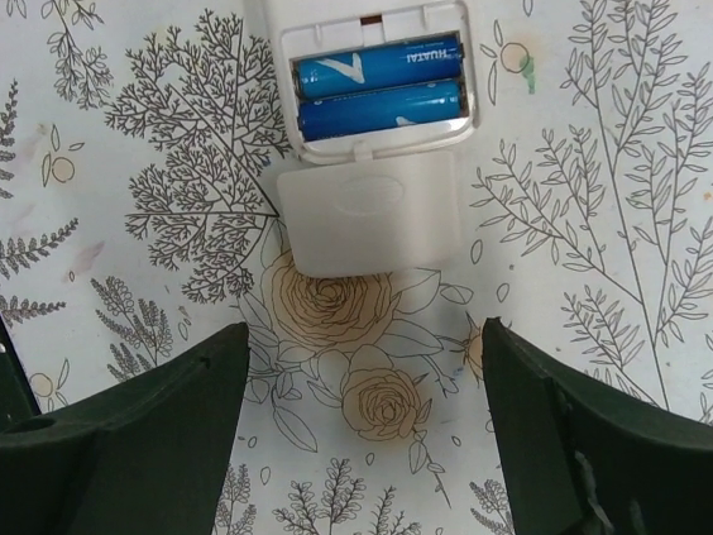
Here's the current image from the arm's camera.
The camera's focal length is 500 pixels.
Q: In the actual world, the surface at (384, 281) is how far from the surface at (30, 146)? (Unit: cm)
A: Roughly 11.6 cm
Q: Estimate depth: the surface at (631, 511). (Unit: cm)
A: Roughly 6.4 cm
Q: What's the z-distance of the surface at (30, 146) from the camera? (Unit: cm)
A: Roughly 15.3 cm
